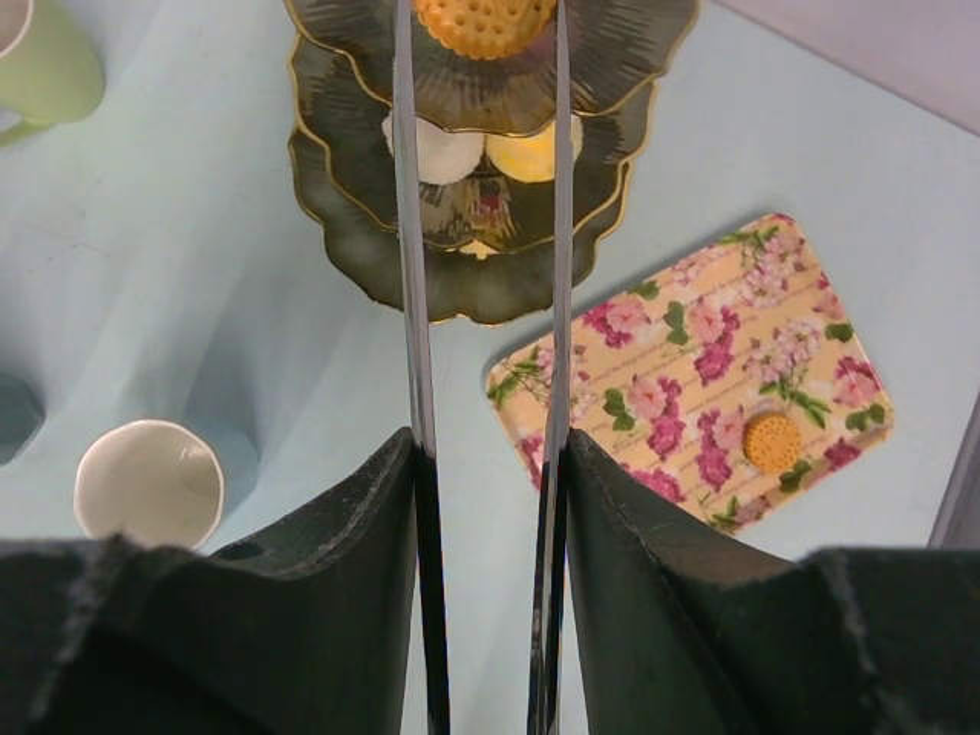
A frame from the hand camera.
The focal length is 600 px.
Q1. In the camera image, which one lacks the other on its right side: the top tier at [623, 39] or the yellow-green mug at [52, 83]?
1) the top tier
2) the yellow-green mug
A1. 1)

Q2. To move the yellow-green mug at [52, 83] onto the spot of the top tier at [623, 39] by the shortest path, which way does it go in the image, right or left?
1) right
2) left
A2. 1)

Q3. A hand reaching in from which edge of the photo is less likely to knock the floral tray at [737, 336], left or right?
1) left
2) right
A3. 1)

